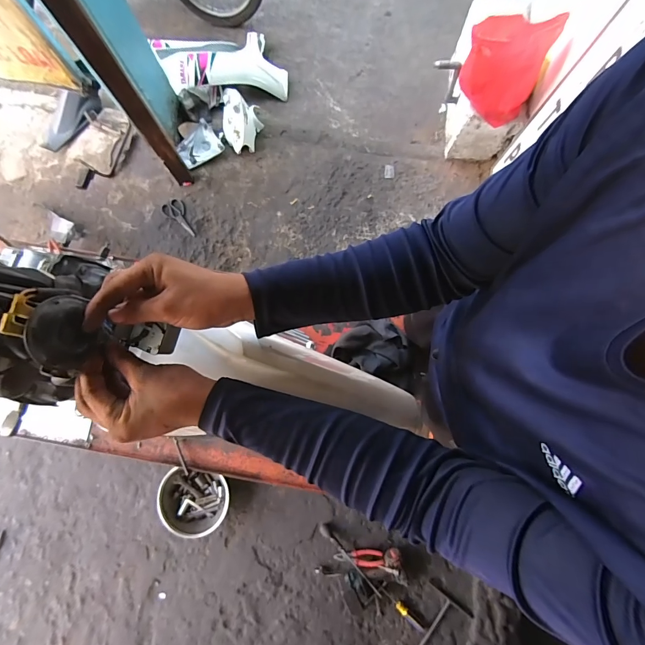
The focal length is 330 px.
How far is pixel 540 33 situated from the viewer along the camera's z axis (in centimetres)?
107.4

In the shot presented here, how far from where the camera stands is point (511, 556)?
0.241 meters

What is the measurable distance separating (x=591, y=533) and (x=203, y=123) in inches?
73.36

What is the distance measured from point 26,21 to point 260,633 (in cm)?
226.6

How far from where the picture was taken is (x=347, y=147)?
1.624 meters

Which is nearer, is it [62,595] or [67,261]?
[67,261]

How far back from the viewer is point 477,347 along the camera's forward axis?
1.145 ft

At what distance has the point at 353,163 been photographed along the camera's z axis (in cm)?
160.6

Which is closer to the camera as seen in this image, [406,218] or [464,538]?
[464,538]

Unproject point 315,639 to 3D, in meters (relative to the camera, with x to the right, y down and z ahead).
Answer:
(-0.029, 1.168, 1.240)

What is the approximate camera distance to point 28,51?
3.842 feet

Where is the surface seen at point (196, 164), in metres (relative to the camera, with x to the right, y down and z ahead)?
(-0.607, -0.762, 1.586)

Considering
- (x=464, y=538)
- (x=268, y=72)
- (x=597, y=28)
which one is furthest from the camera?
(x=268, y=72)

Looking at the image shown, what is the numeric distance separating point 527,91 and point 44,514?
97.34 inches

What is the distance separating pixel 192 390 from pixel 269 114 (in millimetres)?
1720

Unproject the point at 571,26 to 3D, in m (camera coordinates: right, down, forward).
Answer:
(0.806, -0.962, 1.107)

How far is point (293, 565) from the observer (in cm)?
129.3

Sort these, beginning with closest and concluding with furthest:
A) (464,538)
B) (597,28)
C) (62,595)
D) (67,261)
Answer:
(464,538)
(67,261)
(597,28)
(62,595)

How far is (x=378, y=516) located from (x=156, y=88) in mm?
1709

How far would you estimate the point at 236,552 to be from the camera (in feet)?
4.225

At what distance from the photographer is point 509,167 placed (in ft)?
0.994

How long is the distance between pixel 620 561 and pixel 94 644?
1800mm

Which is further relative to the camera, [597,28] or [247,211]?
[247,211]
